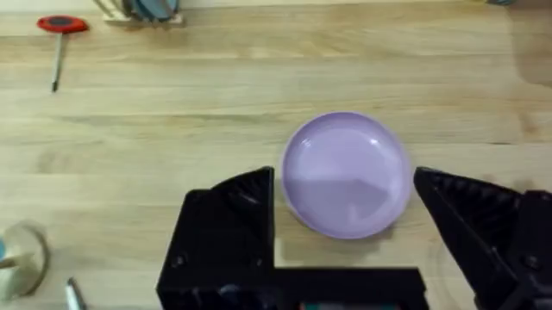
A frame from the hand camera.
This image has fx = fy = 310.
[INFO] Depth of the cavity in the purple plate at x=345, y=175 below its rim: 2 centimeters
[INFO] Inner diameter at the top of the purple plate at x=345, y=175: 17 centimeters
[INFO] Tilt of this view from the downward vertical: 12 degrees
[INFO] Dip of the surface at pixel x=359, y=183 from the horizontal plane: 1 degree
